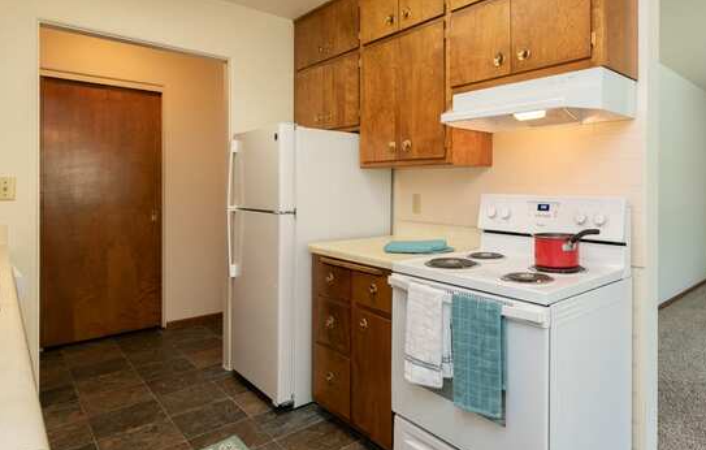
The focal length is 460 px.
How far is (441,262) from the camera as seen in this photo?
6.18ft

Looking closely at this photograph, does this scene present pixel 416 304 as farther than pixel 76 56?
No

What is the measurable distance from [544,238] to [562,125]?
63cm

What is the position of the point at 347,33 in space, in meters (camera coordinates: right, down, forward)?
(-0.03, -1.23, 2.94)

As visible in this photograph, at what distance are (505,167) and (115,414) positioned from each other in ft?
8.26

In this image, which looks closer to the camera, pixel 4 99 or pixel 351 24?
pixel 4 99

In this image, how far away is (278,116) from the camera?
343 cm

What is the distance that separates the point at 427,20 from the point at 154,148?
2.74 meters

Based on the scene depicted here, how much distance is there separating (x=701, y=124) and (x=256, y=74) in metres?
5.58

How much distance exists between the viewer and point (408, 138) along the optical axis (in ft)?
8.11

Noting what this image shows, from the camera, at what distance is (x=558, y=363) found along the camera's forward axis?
1.38m

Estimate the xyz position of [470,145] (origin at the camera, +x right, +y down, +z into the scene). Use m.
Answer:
(0.60, -0.41, 2.31)

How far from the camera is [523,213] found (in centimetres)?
205

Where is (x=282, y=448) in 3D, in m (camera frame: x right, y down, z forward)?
(-0.34, 1.08, 2.24)

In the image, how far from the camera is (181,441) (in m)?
2.32

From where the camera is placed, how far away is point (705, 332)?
3.86 m

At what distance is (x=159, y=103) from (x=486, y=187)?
9.93ft

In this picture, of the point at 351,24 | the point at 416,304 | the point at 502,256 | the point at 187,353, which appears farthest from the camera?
the point at 187,353

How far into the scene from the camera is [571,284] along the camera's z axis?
145cm

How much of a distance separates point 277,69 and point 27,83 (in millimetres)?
1524

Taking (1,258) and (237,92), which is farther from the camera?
(237,92)

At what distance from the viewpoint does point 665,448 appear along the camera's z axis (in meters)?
2.12

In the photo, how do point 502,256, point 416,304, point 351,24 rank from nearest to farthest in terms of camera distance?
point 416,304
point 502,256
point 351,24
